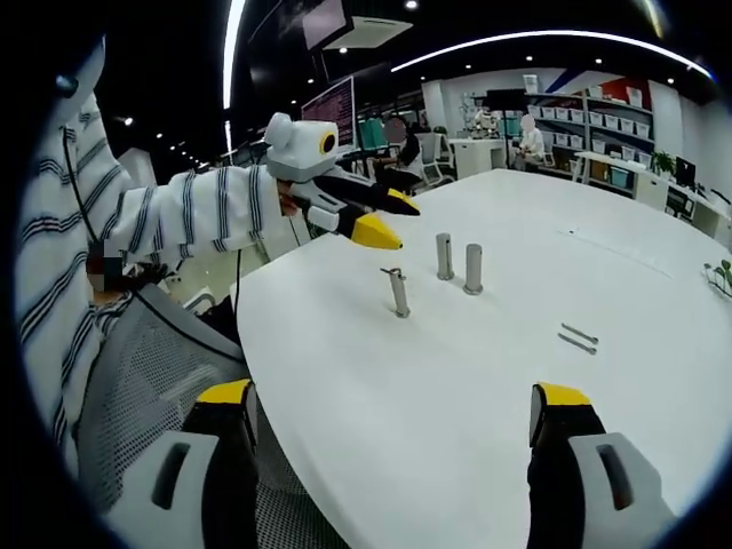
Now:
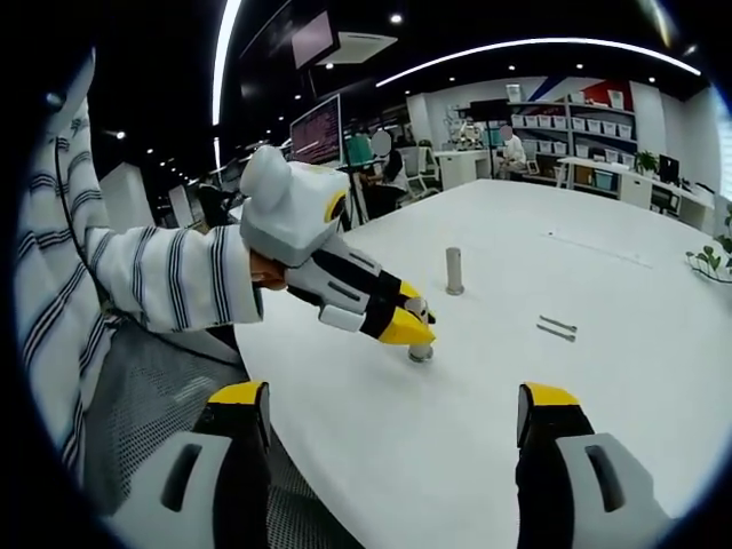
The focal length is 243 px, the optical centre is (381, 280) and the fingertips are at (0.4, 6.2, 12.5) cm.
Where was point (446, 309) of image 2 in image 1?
[463, 308]
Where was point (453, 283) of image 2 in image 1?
[472, 281]
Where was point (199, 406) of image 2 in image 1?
[192, 403]
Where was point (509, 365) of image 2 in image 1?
[527, 371]
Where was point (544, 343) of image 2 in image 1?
[565, 353]
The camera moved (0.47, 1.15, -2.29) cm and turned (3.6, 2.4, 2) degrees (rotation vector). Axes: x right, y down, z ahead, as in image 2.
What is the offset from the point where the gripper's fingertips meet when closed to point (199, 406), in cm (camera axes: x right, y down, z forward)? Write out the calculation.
Match in image 1: (192, 403)
Lens distortion: too large to triangulate
Estimated depth ~ 17.0 cm
Right of the camera ~ -18.7 cm
Down from the camera ~ 13.0 cm
Offset = (right, down, depth) - fingertips = (-18.7, 13.0, 17.0) - (0.4, 6.2, 12.5) = (-19.1, 6.8, 4.5) cm
Between the fingers? no
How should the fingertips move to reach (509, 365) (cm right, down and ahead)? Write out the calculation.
Match in image 1: (527, 371)
Lens distortion: too large to triangulate
Estimated depth ~ 21.0 cm
Right of the camera ~ 12.9 cm
Down from the camera ~ 8.6 cm
Offset = (right, down, depth) - fingertips = (12.9, 8.6, 21.0) - (0.4, 6.2, 12.5) = (12.5, 2.4, 8.5) cm
Between the fingers? no
